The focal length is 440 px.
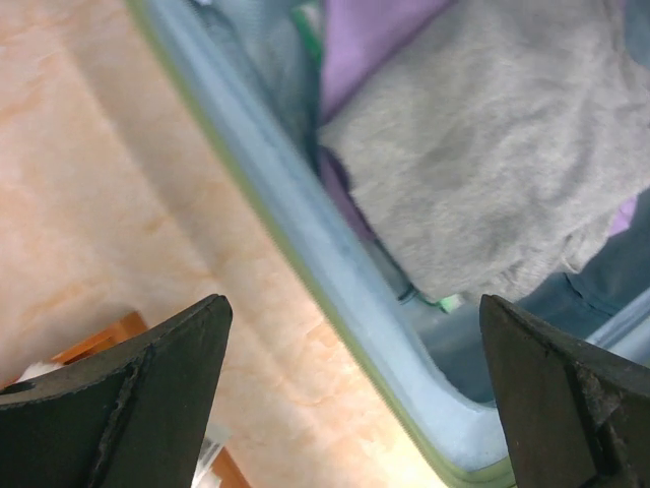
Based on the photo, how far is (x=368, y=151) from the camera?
0.947 feet

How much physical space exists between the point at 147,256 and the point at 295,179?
0.525 ft

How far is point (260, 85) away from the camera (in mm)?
358

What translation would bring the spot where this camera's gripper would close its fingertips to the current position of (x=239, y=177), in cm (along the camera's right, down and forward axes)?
(-5.8, -5.7, 10.5)

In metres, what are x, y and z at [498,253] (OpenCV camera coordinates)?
(0.128, 0.007, 0.317)

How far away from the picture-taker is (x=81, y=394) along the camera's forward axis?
70 mm

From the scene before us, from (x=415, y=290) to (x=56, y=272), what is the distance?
0.943ft

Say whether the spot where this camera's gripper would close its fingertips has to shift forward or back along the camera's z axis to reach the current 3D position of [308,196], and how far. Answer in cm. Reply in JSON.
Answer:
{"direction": "forward", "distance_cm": 12.5}

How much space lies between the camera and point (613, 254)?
0.400 m

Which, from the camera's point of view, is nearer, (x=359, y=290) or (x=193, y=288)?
(x=359, y=290)

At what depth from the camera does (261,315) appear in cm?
37.4

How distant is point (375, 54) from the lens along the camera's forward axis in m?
0.290

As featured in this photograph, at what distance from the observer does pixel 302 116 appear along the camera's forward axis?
0.363m

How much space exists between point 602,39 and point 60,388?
397mm

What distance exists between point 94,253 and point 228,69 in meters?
0.189

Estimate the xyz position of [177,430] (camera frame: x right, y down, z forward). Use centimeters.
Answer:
(-3.5, 4.4, 10.6)

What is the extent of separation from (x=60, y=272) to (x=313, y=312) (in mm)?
202

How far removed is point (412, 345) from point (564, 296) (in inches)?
7.99

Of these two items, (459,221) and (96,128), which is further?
(96,128)

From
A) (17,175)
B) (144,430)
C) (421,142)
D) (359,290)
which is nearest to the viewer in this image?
(144,430)

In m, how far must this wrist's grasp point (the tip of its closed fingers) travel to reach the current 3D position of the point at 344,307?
0.128

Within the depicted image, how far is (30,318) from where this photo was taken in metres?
0.353

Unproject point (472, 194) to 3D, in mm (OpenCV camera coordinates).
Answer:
(109, -36, 316)

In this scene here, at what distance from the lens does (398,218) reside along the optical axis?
0.320 meters

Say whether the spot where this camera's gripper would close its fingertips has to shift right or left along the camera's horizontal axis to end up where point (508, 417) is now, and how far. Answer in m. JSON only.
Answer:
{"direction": "right", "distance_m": 0.040}

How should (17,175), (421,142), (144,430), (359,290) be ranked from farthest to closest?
(17,175) → (421,142) → (359,290) → (144,430)

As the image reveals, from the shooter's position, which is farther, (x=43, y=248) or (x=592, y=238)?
(x=43, y=248)
